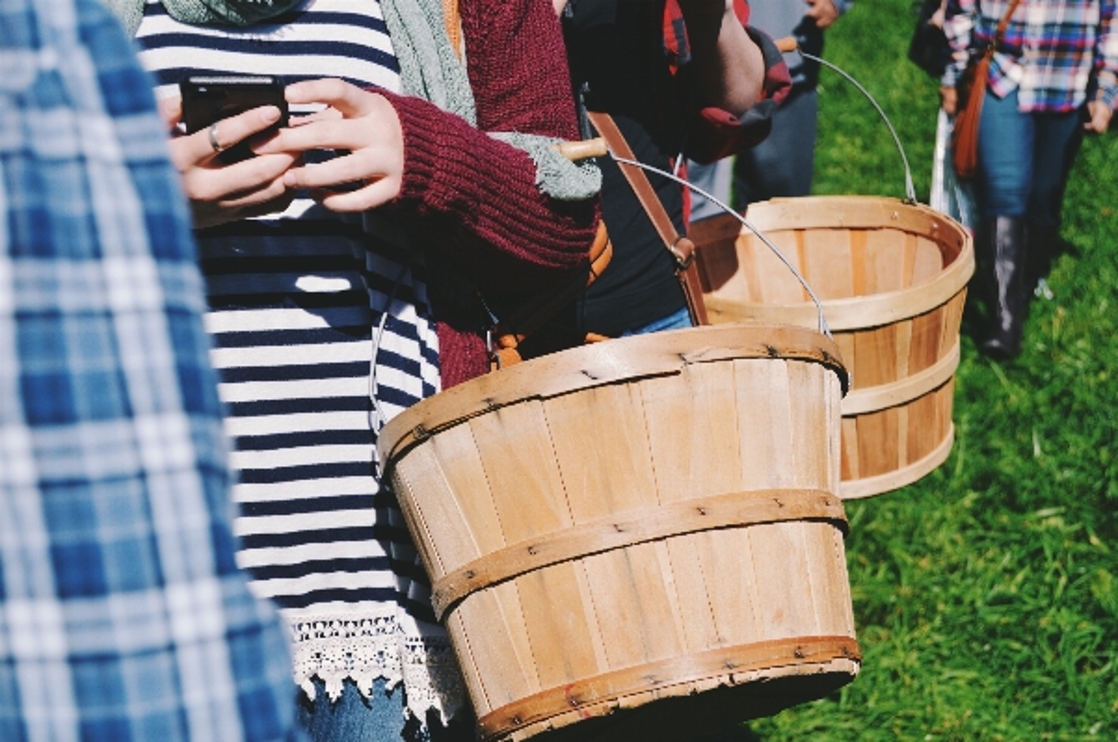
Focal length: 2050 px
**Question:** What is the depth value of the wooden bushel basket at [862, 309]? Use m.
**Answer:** approximately 2.565 m

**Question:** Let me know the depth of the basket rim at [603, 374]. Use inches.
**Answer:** approximately 68.9 in

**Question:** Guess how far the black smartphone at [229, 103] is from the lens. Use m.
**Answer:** approximately 1.658 m

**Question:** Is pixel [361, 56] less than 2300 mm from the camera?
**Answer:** yes

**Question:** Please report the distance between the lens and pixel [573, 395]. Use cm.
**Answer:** approximately 175.0 cm

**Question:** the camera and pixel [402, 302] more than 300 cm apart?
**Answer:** no

